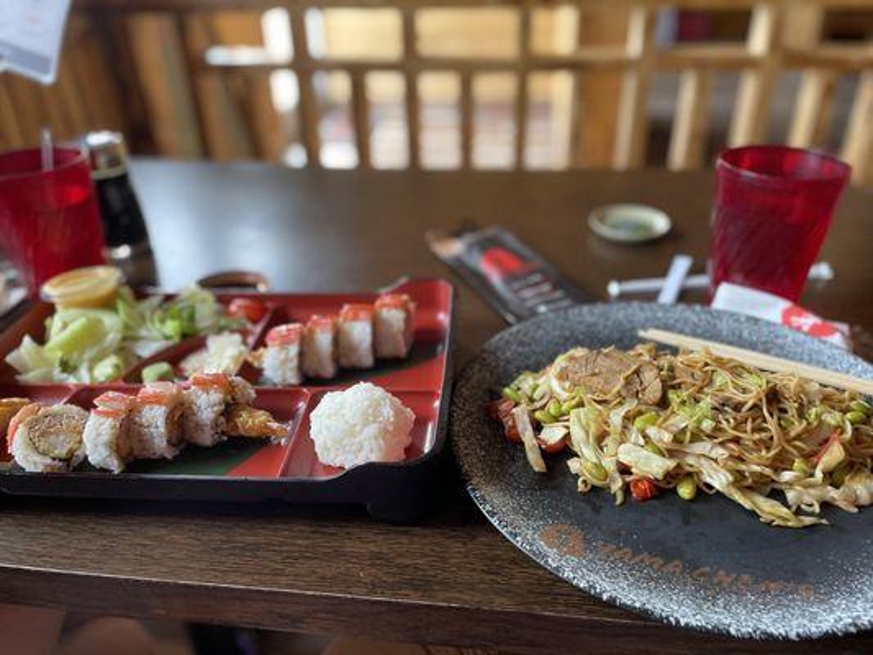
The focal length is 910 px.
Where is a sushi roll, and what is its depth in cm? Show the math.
Pixel: (110, 431)
Edges: (107, 469), (113, 392)
Size in pixels = √((113 − 107)² + (469 − 392)²) = 77 px
Actual size ≈ 4.7 cm
Distance = focal length × actual size ÷ size in pixels = 910 × 4.7 ÷ 77 = 55.5 cm
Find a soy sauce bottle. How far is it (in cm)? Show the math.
Pixel: (120, 208)
Edges: (99, 131), (141, 285)
Size in pixels = √((141 − 99)² + (285 − 131)²) = 160 px
Actual size ≈ 14.9 cm
Distance = focal length × actual size ÷ size in pixels = 910 × 14.9 ÷ 160 = 84.7 cm
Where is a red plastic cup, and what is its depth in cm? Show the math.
Pixel: (772, 215)
Edges: (741, 284), (801, 149)
Size in pixels = √((801 − 741)² + (284 − 149)²) = 148 px
Actual size ≈ 11.4 cm
Distance = focal length × actual size ÷ size in pixels = 910 × 11.4 ÷ 148 = 70.1 cm
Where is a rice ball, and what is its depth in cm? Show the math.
Pixel: (361, 426)
Edges: (310, 431), (413, 421)
Size in pixels = √((413 − 310)² + (431 − 421)²) = 103 px
Actual size ≈ 6.2 cm
Distance = focal length × actual size ÷ size in pixels = 910 × 6.2 ÷ 103 = 54.8 cm
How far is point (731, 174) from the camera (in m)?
0.70
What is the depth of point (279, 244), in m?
0.89
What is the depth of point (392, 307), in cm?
65.7
